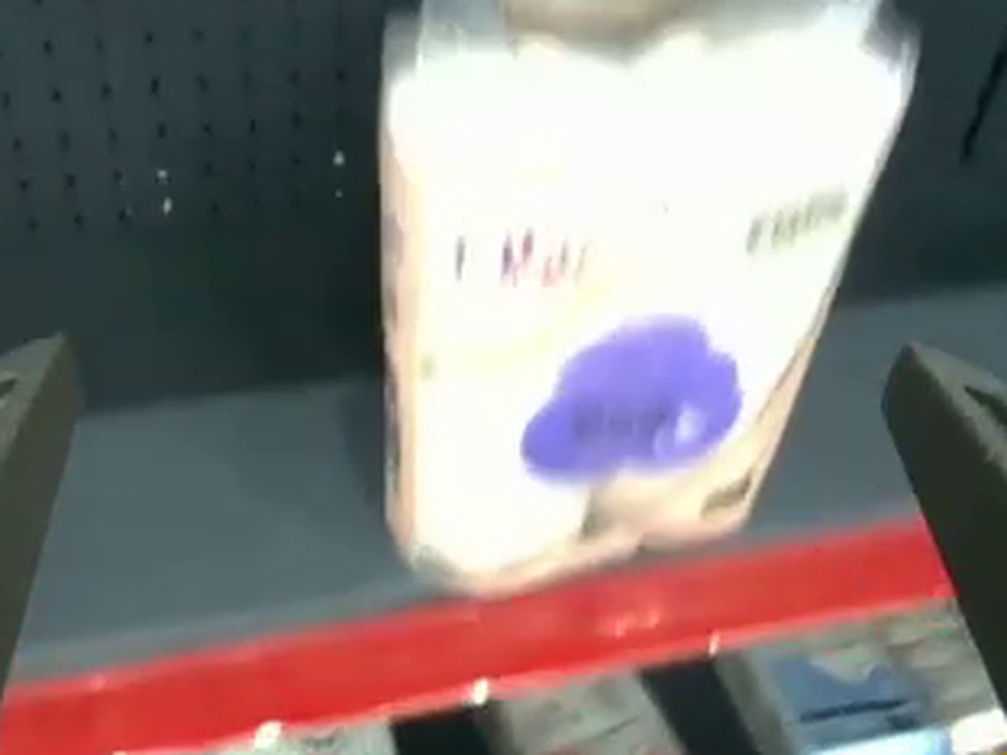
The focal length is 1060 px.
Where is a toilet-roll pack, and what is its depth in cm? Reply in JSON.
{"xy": [634, 308], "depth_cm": 31.8}
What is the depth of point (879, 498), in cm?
42.7
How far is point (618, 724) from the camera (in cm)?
75.3
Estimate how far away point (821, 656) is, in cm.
79.9
